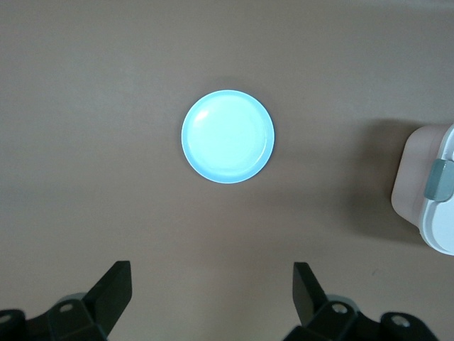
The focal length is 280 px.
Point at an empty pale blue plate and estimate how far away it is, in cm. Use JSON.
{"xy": [228, 136], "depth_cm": 56.5}
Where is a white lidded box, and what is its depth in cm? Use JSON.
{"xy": [433, 192], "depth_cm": 43.0}
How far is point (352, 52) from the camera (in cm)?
54.0
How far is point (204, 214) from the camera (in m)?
0.60
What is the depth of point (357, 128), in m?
0.57
